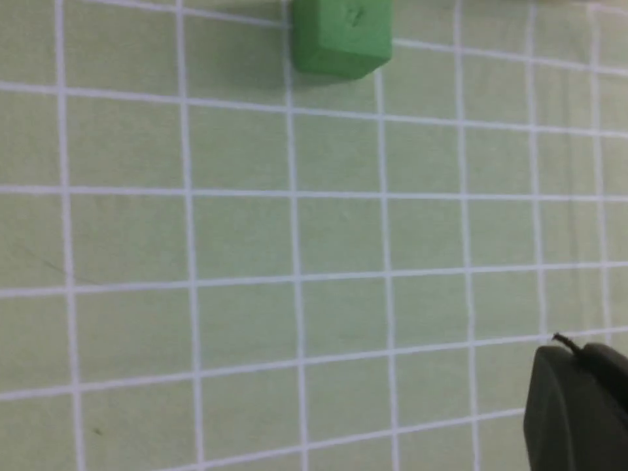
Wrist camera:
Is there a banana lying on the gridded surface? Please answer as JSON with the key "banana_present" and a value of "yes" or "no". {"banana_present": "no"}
How far away does pixel (408, 29) sit from the point where this was shot? Roughly is fine. It's roughly 31 cm from the lens.
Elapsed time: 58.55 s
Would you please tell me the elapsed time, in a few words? 58.55 s
Which of the green cube at pixel (342, 36) or pixel (510, 83) is the shorter distance from the camera? The green cube at pixel (342, 36) sits closer.
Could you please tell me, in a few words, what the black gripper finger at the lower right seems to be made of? Black plastic or rubber
Quick one: pixel (86, 21) nearer the lens than pixel (378, 381)? (Y/N) Y.
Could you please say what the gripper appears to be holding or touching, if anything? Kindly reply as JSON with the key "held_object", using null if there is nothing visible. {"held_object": null}
